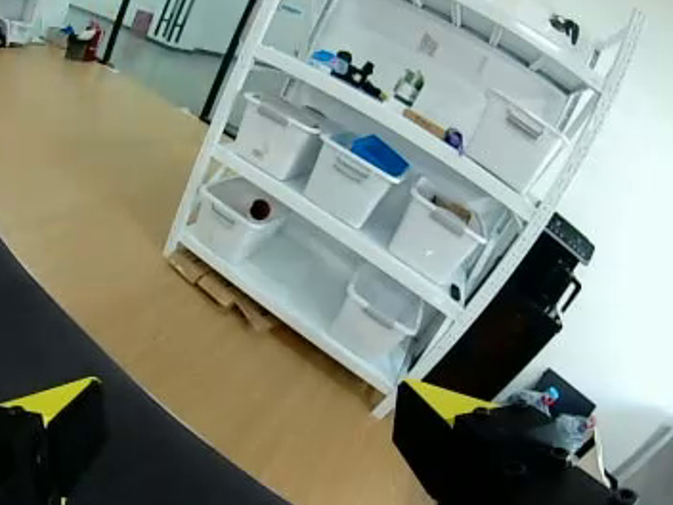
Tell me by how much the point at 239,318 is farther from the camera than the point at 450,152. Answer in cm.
about 44 centimetres

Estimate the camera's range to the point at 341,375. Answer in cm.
about 163 centimetres

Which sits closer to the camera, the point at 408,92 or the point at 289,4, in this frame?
the point at 408,92

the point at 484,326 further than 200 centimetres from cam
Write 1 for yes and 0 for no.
0

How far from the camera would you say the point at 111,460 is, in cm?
about 26 centimetres

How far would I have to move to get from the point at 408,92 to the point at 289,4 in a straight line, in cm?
about 213 centimetres

